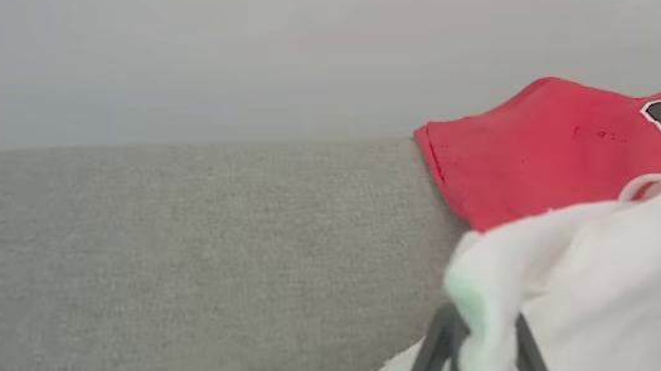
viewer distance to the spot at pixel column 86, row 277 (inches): 11.3
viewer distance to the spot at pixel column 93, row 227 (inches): 12.3
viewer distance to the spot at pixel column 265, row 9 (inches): 17.7
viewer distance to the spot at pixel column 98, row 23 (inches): 18.4
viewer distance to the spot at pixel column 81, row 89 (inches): 19.8
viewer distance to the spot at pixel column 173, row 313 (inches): 10.5
